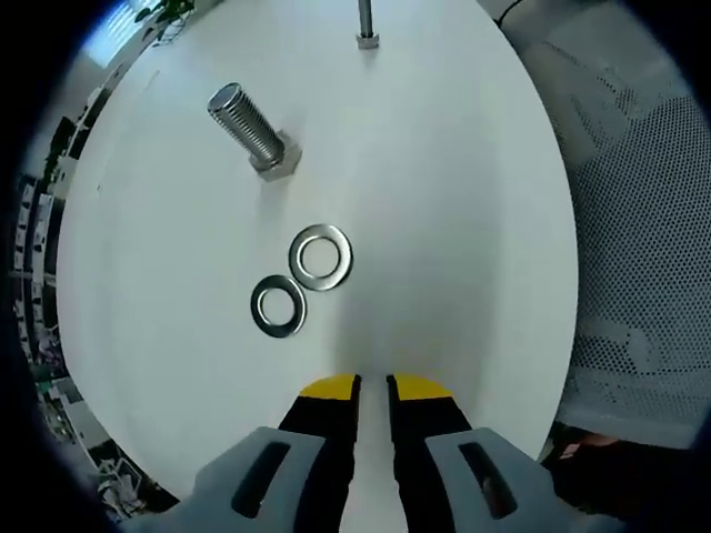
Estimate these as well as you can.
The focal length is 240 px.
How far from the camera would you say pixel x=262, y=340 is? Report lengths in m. 0.133 m.
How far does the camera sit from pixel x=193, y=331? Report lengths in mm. 136 mm.
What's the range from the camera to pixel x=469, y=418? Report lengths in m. Roughly 0.125 m.
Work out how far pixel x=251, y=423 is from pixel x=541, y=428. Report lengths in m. That's roughly 0.230 m.
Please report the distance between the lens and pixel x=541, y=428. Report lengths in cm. Pixel x=541, y=428 sits about 12.1 cm away.
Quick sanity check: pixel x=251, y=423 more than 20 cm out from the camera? no
